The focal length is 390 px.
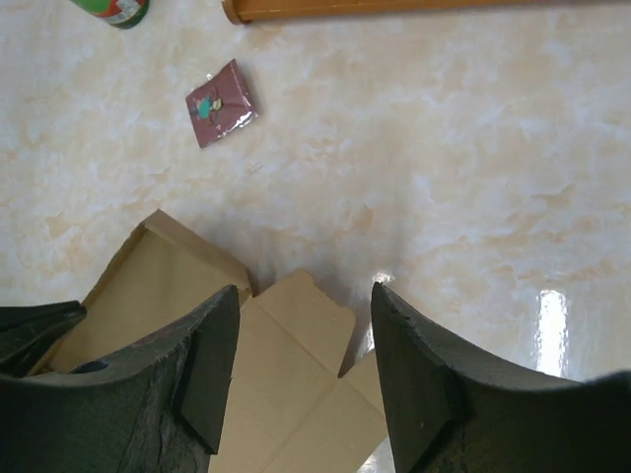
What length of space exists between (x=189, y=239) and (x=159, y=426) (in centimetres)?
23.9

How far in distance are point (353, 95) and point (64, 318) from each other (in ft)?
0.923

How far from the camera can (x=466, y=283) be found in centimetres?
28.7

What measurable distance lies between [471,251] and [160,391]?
264 mm

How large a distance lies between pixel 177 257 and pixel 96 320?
0.082 meters

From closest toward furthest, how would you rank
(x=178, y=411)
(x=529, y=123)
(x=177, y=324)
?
(x=178, y=411)
(x=177, y=324)
(x=529, y=123)

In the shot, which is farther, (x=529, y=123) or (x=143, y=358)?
(x=529, y=123)

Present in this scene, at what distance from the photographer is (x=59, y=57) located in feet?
1.501

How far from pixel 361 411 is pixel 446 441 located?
0.234 metres

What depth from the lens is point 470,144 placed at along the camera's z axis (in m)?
0.296

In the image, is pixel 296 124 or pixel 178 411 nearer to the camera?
pixel 178 411

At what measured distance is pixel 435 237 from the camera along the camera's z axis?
0.298 m

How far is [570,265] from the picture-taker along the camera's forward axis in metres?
0.267

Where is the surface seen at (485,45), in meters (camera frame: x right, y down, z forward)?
(0.133, -0.152, 0.299)

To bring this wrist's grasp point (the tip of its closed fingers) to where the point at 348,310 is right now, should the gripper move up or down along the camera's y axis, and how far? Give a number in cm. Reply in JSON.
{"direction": "down", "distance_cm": 3.2}

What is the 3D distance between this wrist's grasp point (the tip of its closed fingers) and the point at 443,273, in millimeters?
176

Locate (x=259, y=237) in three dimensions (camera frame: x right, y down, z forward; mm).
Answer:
(-50, -2, 347)

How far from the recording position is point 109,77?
0.427 meters

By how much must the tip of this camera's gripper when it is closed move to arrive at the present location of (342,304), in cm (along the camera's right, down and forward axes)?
(2.6, 3.3, 16.9)

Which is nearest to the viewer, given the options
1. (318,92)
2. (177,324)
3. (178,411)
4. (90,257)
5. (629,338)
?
(178,411)

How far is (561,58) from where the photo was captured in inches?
11.06

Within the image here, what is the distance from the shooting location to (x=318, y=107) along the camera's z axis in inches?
13.40

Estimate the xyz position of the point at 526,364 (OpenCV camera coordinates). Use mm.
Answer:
(149, 88, 270)

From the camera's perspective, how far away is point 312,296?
0.279 meters

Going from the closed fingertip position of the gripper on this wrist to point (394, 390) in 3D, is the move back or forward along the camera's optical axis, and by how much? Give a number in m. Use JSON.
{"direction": "back", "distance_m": 0.041}

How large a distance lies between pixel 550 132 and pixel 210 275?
0.278 metres

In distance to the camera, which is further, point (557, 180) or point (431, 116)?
point (431, 116)
